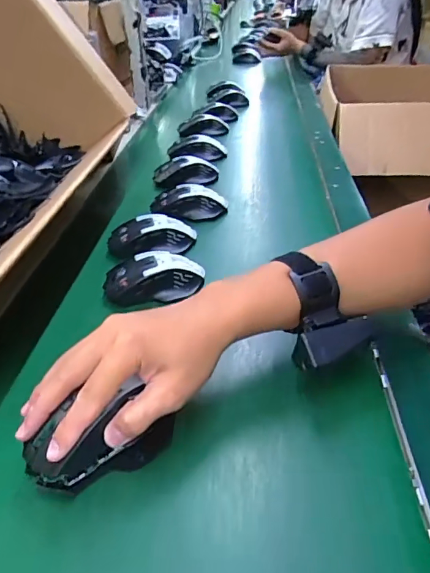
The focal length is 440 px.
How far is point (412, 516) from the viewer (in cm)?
34.6

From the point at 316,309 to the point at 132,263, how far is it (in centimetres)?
23.3

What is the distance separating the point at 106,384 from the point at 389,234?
277 mm

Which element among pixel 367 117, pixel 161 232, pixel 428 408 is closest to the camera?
pixel 428 408

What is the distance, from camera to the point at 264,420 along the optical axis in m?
0.406

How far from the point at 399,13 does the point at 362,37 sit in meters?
0.120

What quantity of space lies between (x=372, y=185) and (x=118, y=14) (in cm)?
73.2

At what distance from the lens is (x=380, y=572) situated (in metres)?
0.325

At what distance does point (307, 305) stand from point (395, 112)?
81.3cm

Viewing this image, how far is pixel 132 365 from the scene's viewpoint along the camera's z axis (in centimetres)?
30.7

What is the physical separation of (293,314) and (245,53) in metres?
1.724

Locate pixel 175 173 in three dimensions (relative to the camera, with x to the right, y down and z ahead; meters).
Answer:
(-0.067, -0.192, 0.752)

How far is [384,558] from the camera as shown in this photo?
1.085ft

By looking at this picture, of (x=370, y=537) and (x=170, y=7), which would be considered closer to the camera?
(x=370, y=537)

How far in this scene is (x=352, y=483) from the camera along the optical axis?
0.370 m

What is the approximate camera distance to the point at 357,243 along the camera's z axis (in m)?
0.406

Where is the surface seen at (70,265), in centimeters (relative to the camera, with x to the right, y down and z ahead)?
(-27.7, -3.9, 85.3)

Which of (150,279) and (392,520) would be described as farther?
(150,279)

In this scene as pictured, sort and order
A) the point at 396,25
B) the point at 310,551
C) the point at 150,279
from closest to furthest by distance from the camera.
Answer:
the point at 310,551 → the point at 150,279 → the point at 396,25

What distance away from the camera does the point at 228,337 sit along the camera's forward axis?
352 millimetres

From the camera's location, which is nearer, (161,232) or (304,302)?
(304,302)

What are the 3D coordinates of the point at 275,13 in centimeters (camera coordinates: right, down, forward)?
(33.5, -149.8, 243.8)

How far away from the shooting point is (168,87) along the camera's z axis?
1420 mm
